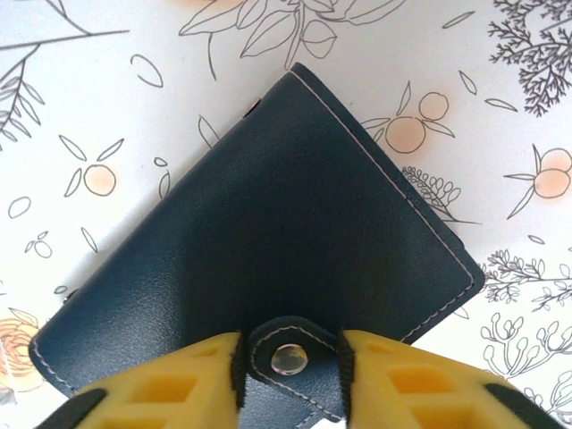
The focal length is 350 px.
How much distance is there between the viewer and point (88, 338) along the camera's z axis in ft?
0.30

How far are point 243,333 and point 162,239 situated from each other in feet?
0.11

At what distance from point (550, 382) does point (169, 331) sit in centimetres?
12.7

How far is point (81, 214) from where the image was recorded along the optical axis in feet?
0.34

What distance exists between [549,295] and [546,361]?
24 mm

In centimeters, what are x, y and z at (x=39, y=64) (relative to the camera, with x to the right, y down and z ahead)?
(-6.8, -4.1, 9.4)

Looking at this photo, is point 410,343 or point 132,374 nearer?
point 132,374

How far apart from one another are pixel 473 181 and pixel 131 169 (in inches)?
3.96

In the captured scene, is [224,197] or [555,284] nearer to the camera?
[224,197]

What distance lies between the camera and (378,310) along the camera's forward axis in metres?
0.09

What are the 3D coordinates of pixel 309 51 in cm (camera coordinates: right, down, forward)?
(0.6, -4.5, 9.5)

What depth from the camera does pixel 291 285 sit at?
0.294 ft

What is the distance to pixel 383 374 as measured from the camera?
67 millimetres

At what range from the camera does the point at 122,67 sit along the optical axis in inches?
3.74

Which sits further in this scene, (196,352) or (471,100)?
(471,100)

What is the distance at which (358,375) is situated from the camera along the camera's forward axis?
0.07 meters

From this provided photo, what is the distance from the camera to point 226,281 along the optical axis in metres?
0.09

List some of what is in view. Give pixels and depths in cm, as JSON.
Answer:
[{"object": "navy card holder", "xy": [269, 224], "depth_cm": 8.7}]
